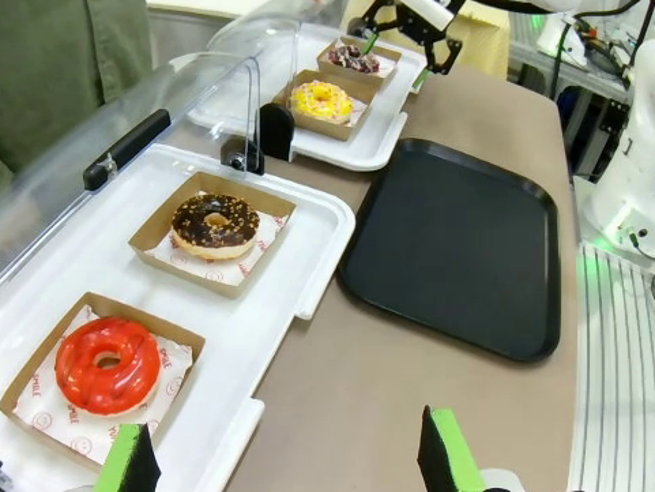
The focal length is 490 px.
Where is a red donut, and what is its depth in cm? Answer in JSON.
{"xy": [115, 390], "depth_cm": 38.7}
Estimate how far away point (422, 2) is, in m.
0.517
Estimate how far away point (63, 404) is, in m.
0.405
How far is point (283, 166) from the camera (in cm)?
64.4
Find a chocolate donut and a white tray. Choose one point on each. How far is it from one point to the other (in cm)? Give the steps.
Chocolate donut: at (214, 226), depth ≈ 51.6 cm
White tray: at (87, 256), depth ≈ 52.3 cm
Gap across the image ≈ 14.6 cm
Depth gap = 52.3 - 51.6 = 0.7 cm
Straight-line distance = √(gap across the image² + depth gap²) = √(14.6² + 0.7²) = 14.6 cm
